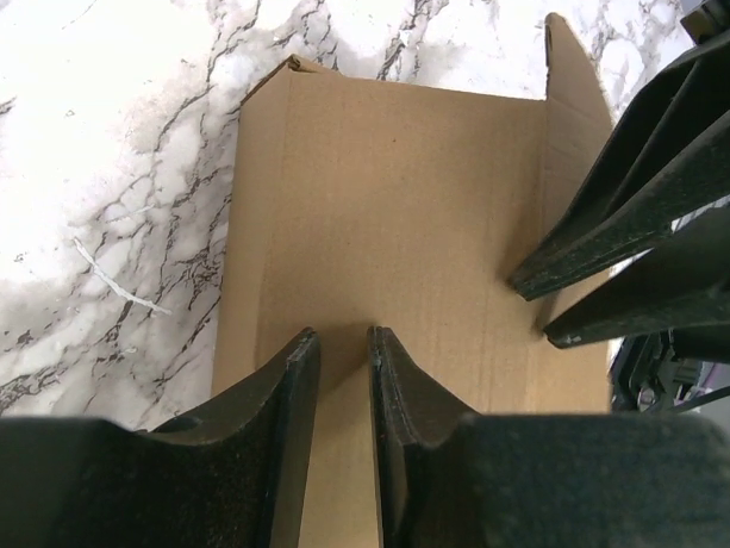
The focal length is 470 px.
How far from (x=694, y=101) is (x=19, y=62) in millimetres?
208

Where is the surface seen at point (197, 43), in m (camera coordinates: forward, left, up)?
(0.190, 0.069, 0.094)

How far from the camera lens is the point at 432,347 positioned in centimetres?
15.3

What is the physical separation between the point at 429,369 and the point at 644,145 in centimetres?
9.1

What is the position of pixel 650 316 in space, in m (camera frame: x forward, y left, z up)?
(0.124, -0.077, -0.011)

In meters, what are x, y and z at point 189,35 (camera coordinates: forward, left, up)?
(0.188, 0.071, 0.096)

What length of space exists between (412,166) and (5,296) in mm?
142

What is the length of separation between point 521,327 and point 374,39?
0.561 feet

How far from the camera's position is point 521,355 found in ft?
0.515

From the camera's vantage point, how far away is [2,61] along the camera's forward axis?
0.503 feet

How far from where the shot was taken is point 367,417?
152 millimetres

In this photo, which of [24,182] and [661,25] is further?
[661,25]

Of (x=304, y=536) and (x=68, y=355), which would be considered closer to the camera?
(x=304, y=536)

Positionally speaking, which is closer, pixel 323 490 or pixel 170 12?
pixel 323 490

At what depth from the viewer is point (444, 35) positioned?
0.274 metres

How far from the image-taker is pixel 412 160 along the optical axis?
6.16 inches

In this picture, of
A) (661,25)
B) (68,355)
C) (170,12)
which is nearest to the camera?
(68,355)

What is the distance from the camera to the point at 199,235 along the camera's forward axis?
0.625ft

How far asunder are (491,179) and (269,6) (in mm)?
132

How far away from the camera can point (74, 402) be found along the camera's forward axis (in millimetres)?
164

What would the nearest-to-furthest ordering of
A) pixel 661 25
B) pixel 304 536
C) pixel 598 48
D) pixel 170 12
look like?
pixel 304 536 → pixel 170 12 → pixel 598 48 → pixel 661 25

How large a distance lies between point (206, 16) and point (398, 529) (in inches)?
8.01

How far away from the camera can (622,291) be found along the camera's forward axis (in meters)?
0.138
